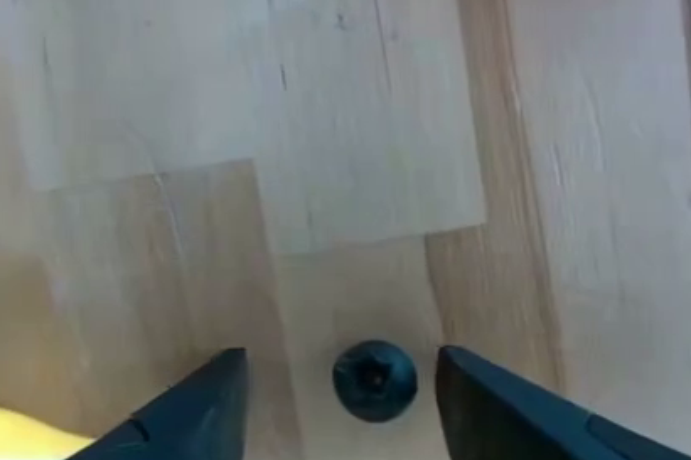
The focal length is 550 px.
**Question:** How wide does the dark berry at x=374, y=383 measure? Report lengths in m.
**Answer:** 0.017 m

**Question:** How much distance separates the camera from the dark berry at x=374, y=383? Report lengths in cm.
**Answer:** 10.7 cm

